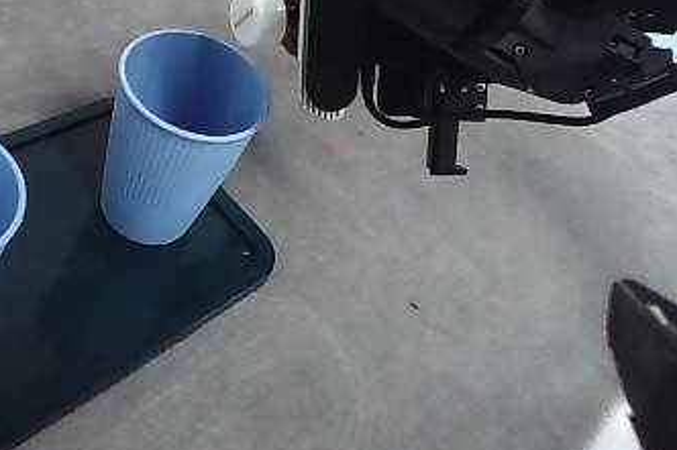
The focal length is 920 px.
Moving forward 20 cm along where it's aimed, does the hand stay short of the tray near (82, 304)? Reply YES or NO. YES
how far is the hand from the blue cup near (190, 108) at the finger tips
I need it in cm. 41.9
Figure out whether the tray lies left or right of the hand. left
